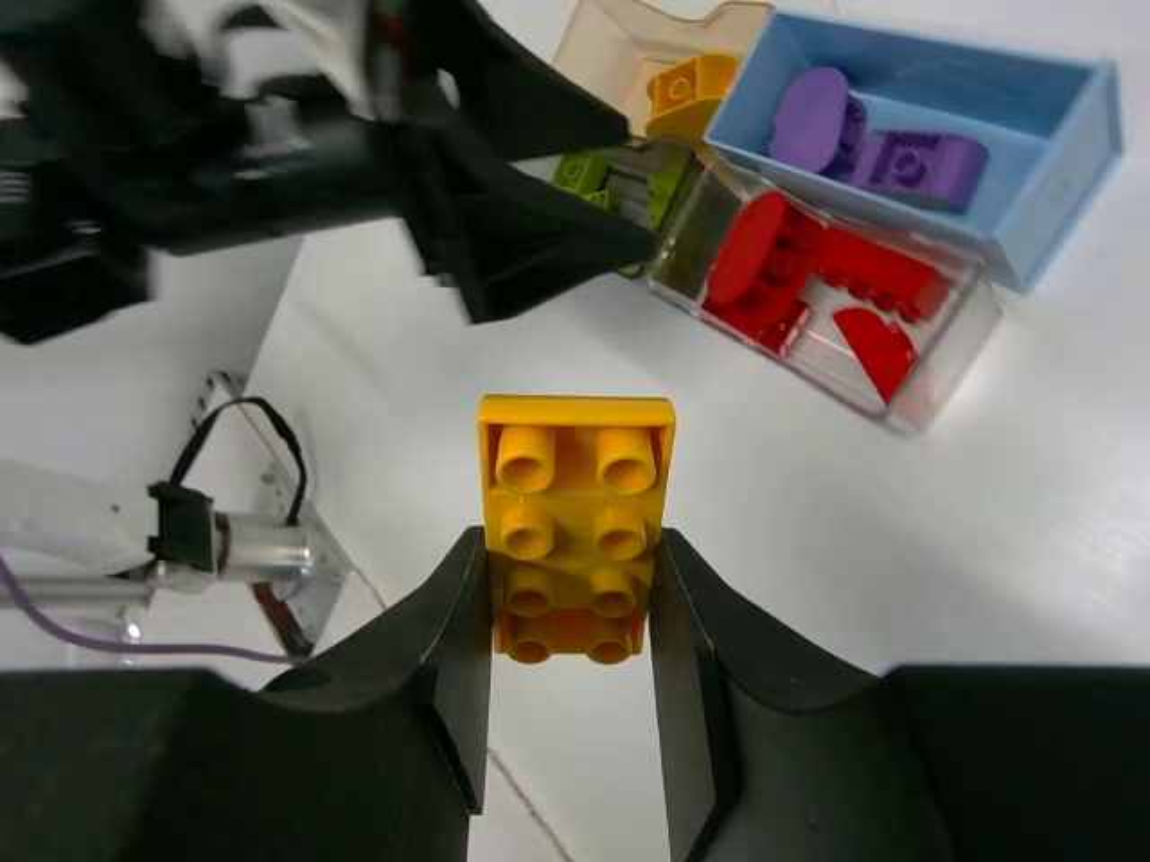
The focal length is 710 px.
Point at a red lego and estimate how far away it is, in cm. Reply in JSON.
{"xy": [884, 349], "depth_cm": 33.8}
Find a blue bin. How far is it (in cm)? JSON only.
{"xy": [1044, 115], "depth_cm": 31.7}
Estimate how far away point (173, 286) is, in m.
0.843
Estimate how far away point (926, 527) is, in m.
0.346
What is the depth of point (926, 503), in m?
0.347
